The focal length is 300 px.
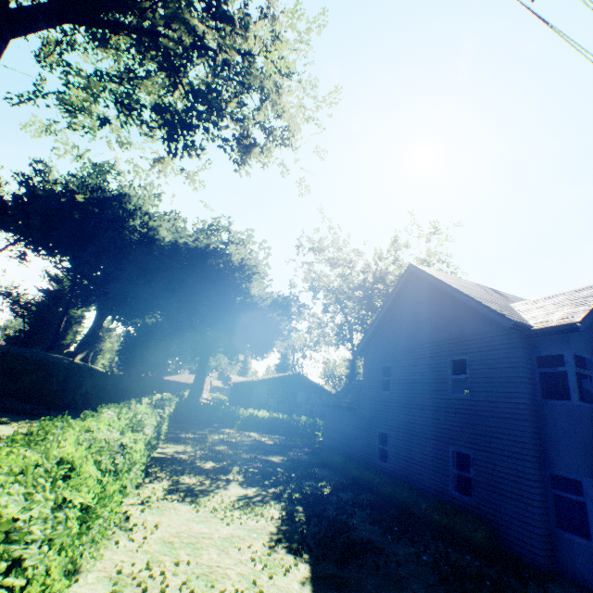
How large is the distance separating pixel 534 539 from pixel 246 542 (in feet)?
26.6

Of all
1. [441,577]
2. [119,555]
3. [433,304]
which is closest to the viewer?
[119,555]

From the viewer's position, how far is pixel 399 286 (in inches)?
658

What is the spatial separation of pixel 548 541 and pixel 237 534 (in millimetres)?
8694

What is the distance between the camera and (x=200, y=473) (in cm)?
1193

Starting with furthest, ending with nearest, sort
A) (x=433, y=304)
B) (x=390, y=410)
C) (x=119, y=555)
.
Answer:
(x=390, y=410), (x=433, y=304), (x=119, y=555)

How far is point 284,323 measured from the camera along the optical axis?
3797 cm

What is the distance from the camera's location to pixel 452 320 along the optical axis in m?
13.2

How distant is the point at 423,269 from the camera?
609 inches

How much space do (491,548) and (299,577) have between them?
6525mm

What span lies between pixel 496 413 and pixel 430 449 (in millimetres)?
3558

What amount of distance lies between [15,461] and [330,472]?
15.9m

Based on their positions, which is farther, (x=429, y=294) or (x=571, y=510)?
(x=429, y=294)

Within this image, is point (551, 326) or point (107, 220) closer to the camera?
point (551, 326)

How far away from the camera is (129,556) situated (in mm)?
5789

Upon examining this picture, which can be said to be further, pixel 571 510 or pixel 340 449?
pixel 340 449

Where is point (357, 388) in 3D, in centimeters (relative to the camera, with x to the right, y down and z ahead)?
(453, 688, 2214)

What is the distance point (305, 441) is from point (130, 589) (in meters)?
24.0

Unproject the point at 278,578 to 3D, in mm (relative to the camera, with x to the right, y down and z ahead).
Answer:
(-357, 5572, 5855)

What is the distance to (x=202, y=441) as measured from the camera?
746 inches

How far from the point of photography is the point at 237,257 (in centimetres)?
4134

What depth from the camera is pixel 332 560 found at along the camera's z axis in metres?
6.90

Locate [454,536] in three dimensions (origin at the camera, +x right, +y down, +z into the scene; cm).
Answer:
(486, 736, 912)
